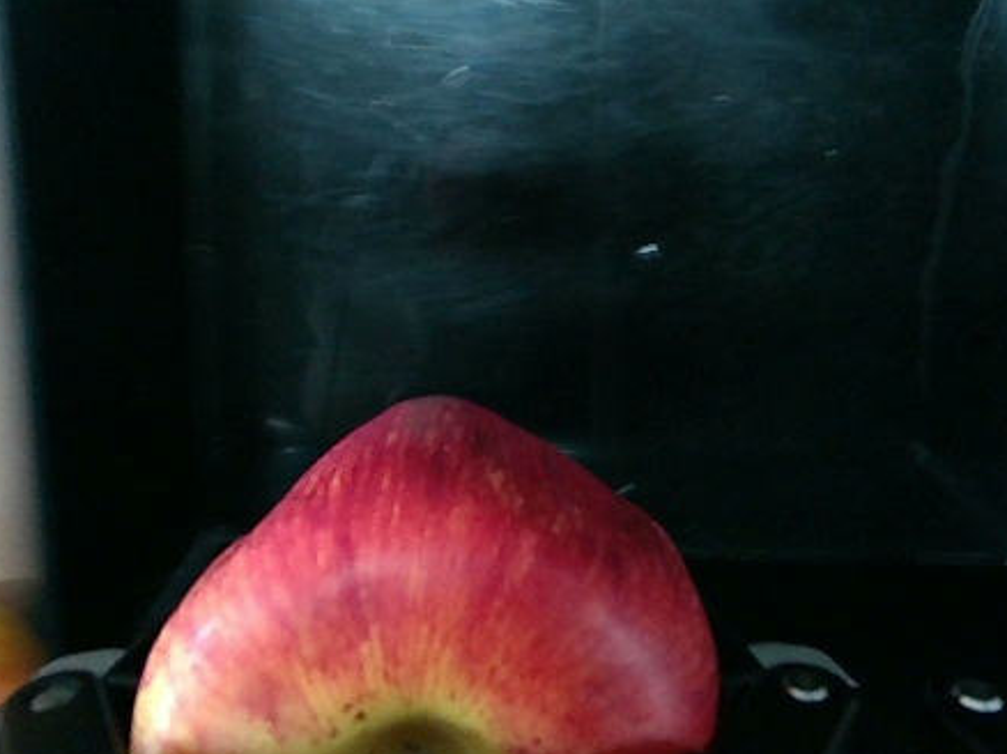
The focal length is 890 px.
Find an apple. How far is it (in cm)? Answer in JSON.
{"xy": [428, 601], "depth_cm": 9.2}
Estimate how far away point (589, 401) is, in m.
0.30
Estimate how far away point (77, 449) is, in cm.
22.5
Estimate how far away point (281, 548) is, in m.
0.10
